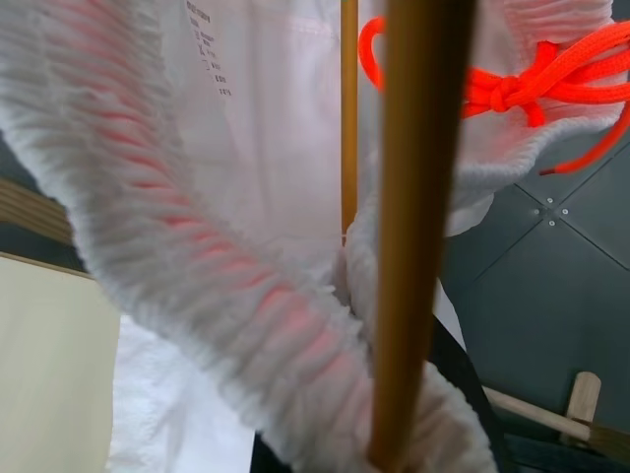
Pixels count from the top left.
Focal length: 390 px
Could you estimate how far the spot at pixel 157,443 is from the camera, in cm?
20.6 cm or so.
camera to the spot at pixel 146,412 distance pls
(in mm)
The spot at pixel 146,412 sits about 210 mm away.
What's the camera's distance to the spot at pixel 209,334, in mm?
About 67 mm from the camera.
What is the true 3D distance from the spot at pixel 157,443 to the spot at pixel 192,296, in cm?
Estimated: 18.0 cm.
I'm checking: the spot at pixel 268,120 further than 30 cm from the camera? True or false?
false
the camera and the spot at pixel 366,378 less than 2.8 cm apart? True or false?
false
